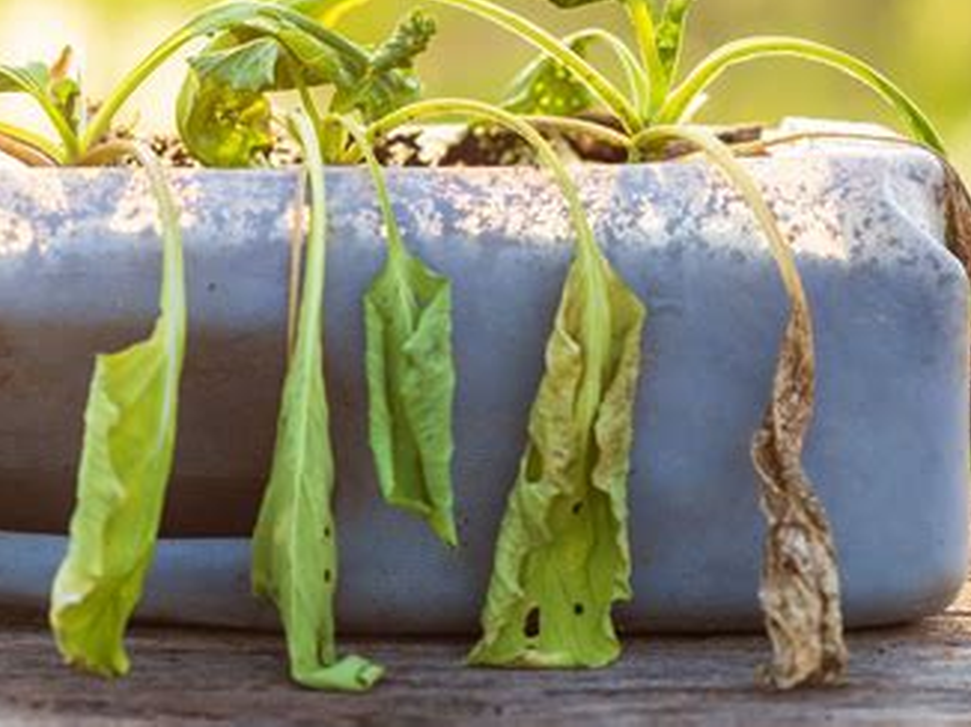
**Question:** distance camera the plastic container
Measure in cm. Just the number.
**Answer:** 70.3

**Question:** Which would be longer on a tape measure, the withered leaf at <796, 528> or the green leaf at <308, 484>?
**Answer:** green leaf

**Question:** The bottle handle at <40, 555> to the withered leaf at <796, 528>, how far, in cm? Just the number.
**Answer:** 14.7

